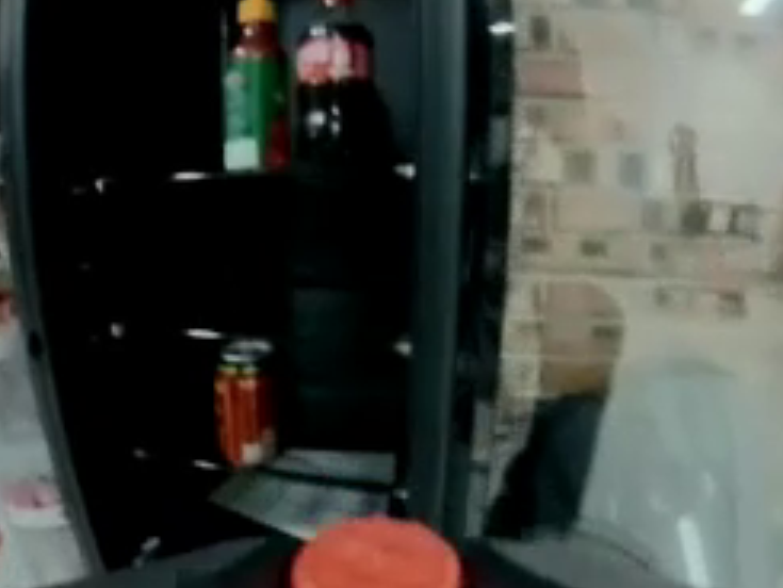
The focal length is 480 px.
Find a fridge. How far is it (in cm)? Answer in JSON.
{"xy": [55, 222], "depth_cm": 37.1}
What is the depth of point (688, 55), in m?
0.530
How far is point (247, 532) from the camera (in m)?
0.565
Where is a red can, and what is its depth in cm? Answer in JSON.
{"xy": [244, 407], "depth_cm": 43.7}
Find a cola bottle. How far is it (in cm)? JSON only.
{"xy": [330, 68], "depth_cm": 34.2}
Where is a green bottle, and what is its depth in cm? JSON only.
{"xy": [257, 87], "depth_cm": 37.5}
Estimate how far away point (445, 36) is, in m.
0.191
